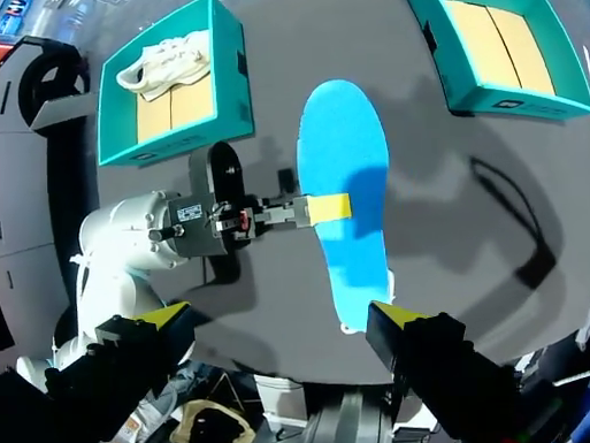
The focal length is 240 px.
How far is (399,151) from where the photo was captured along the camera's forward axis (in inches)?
15.97

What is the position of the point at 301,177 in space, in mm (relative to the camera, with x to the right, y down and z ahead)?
(7, -41, 228)

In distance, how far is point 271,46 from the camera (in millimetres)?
428

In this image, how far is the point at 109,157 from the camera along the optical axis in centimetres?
47.0

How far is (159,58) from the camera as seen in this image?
38.7 centimetres

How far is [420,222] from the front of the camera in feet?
1.36

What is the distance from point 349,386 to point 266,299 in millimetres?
632

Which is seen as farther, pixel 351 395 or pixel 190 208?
pixel 351 395

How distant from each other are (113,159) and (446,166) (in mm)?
694

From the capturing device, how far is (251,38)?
17.12 inches

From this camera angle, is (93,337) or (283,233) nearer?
(93,337)

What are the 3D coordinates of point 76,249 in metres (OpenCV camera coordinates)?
(-2.141, 0.284, 1.675)

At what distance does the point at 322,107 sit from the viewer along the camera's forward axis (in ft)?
0.72

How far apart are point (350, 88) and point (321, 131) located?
56 millimetres

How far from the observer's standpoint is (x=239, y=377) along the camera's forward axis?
156.4 centimetres

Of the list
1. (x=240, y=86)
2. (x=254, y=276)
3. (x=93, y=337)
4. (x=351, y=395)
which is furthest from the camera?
(x=351, y=395)

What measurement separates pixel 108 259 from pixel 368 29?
0.60m

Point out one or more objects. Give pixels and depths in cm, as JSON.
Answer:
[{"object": "insole", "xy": [344, 178], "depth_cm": 22.0}]
